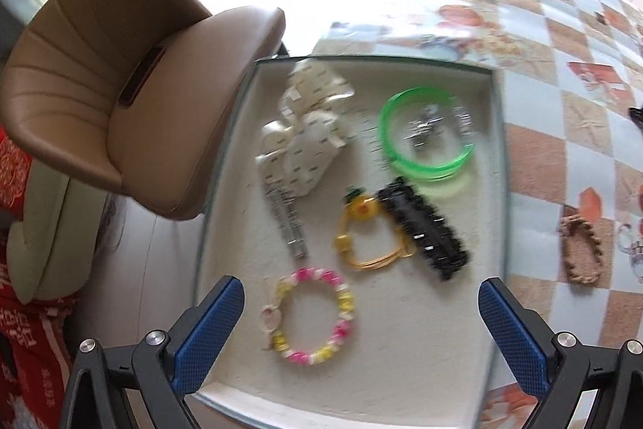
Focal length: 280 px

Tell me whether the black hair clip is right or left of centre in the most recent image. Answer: Right.
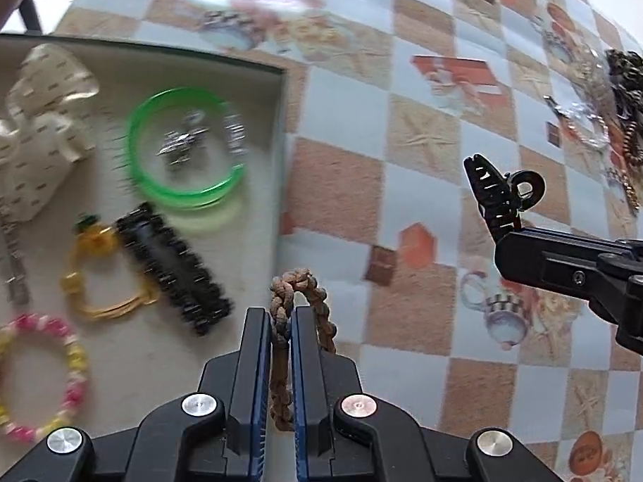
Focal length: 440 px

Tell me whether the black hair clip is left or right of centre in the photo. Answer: Left.
